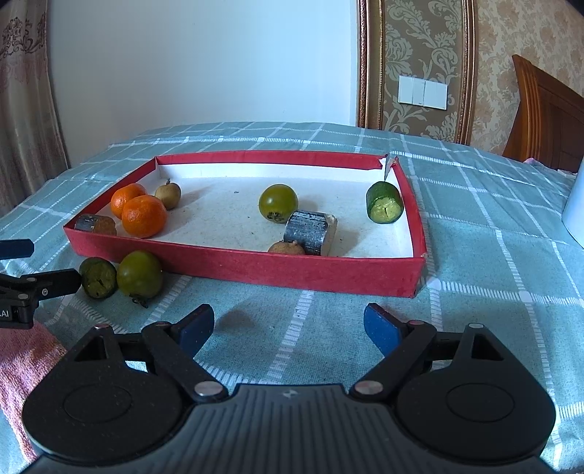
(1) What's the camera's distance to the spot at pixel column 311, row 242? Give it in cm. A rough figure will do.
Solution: 18 cm
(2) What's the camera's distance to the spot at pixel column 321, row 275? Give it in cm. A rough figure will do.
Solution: 17 cm
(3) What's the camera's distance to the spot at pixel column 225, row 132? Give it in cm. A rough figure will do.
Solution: 57 cm
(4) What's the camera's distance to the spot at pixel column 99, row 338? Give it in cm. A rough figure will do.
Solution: 7 cm
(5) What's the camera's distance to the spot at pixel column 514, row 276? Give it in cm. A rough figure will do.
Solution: 18 cm
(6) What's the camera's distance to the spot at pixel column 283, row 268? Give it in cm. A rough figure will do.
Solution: 17 cm
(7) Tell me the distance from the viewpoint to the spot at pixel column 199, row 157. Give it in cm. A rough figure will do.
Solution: 34 cm
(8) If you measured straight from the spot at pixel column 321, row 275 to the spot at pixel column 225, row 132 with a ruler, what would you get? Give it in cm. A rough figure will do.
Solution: 51 cm
